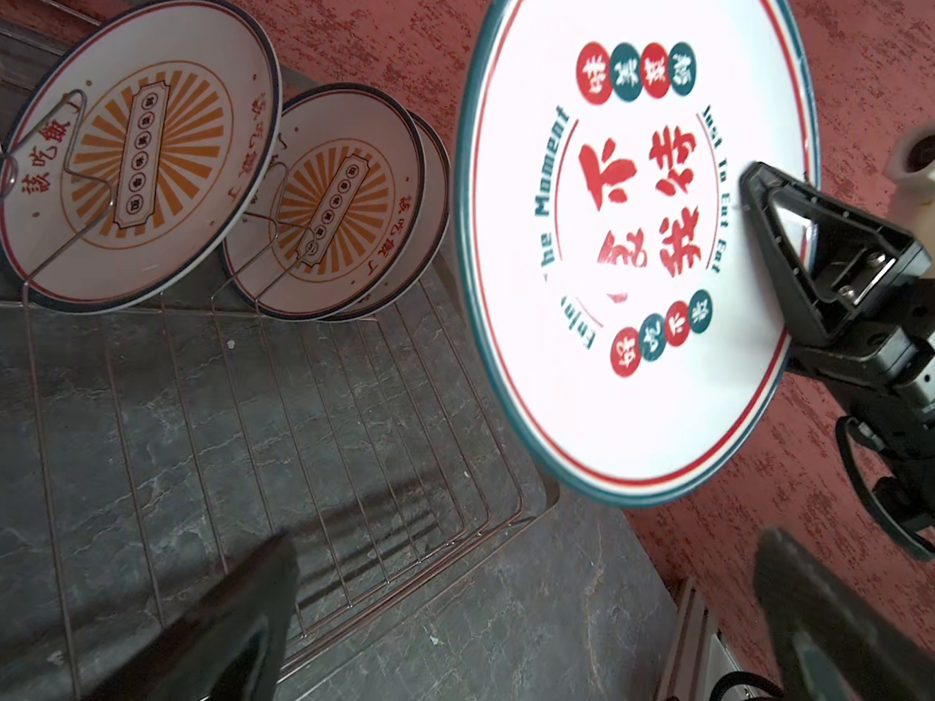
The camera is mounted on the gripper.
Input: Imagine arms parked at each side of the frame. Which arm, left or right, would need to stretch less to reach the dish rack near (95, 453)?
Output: left
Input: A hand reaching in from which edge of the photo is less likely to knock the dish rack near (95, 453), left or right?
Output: right
